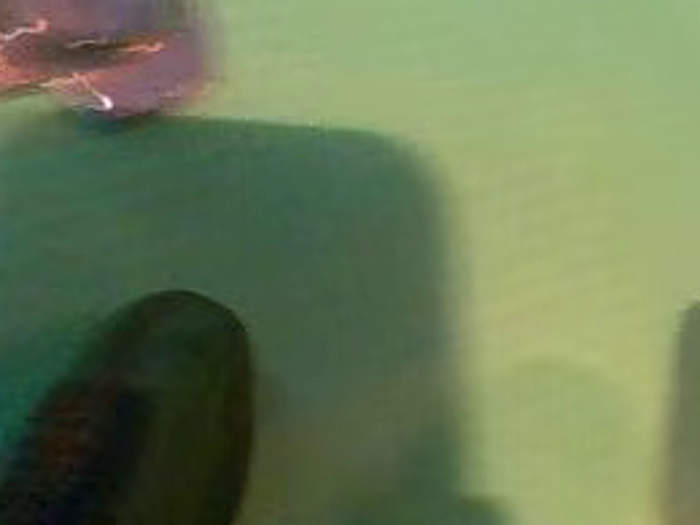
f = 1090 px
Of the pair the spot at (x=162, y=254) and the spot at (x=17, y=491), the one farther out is the spot at (x=162, y=254).
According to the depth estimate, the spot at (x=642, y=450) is 0.13 meters from the camera.
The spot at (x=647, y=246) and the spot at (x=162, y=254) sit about 0.06 meters from each other.
